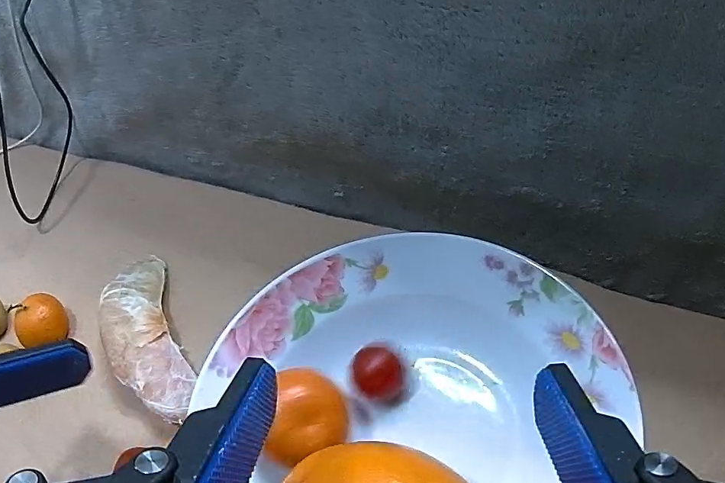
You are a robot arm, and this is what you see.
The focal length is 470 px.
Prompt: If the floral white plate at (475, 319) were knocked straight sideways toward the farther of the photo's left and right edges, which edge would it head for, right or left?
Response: left

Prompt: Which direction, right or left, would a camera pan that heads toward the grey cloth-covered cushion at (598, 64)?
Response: right

